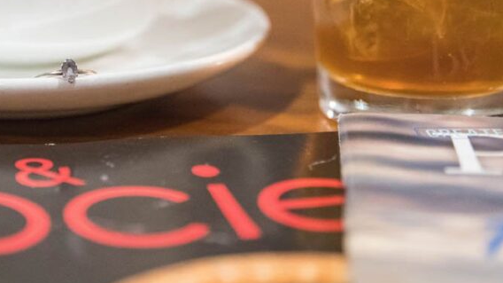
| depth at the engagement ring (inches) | 16.9 |
